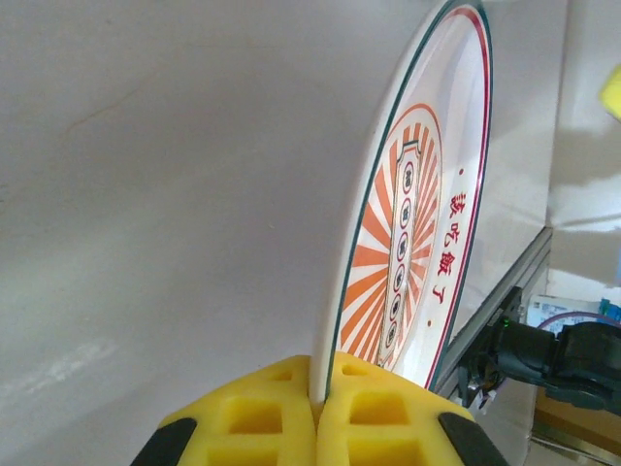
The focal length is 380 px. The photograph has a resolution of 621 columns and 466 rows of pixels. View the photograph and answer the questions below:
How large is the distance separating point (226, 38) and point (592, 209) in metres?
0.711

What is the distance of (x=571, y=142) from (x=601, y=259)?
0.212 m

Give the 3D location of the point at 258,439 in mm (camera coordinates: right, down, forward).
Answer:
(-8, 32, 59)

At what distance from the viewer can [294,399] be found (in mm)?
70

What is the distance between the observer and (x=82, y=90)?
113mm

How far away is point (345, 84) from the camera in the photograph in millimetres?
201

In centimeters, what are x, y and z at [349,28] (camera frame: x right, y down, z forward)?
(2.0, -10.5, 19.6)

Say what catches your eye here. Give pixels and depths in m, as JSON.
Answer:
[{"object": "sunburst plate", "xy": [417, 223], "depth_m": 0.148}]

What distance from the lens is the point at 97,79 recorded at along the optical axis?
0.115 m

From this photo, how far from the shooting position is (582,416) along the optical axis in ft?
3.083

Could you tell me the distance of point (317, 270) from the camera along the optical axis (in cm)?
20.8

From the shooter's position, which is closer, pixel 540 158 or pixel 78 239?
pixel 78 239

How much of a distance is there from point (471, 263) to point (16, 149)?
0.380 meters

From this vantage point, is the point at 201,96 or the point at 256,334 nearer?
the point at 201,96

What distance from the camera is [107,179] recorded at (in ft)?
0.399

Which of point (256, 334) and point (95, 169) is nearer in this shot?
point (95, 169)

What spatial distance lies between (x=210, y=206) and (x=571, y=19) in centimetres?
68.4

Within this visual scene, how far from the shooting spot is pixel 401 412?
2.67 inches
